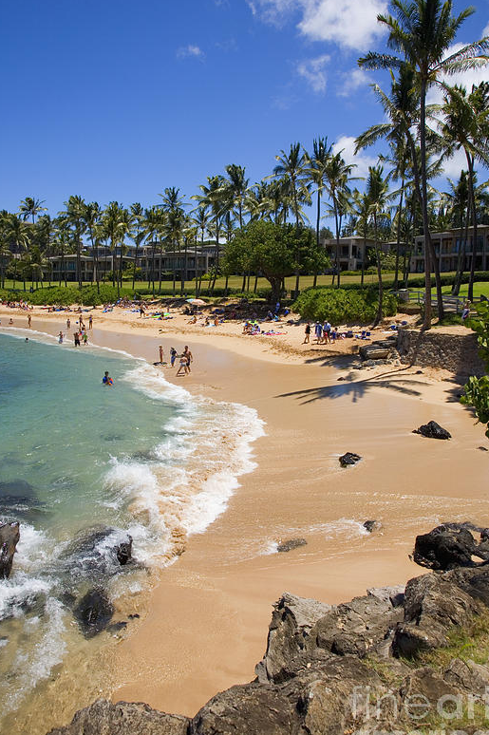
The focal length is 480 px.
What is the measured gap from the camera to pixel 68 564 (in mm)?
8484

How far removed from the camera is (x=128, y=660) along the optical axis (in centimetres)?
626

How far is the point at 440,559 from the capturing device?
24.9 feet

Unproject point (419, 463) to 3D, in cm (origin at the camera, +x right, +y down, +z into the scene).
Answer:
(436, 240, 1201)

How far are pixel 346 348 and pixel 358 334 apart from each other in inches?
129

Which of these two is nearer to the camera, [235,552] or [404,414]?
[235,552]

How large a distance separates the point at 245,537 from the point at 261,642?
9.56ft

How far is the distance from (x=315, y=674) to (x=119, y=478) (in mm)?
8744

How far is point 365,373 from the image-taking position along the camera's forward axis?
23000 mm

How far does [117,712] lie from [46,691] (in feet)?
6.90

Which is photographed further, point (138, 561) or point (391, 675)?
point (138, 561)

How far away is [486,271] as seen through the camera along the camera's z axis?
50.6 meters

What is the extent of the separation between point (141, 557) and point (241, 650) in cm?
303

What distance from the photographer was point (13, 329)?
50653 mm

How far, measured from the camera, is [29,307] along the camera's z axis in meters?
65.6

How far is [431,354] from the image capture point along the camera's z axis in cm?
2258

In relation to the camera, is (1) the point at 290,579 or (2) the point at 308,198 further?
(2) the point at 308,198

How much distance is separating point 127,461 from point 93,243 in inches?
2627

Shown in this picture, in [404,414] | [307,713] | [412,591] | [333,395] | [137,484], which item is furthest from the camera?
[333,395]

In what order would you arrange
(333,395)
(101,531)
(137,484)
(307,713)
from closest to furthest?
(307,713)
(101,531)
(137,484)
(333,395)

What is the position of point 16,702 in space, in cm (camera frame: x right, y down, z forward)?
(-268, 393, 570)

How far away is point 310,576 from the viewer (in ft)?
25.0

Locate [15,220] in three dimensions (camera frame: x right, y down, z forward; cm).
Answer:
(-3647, -2341, 7518)
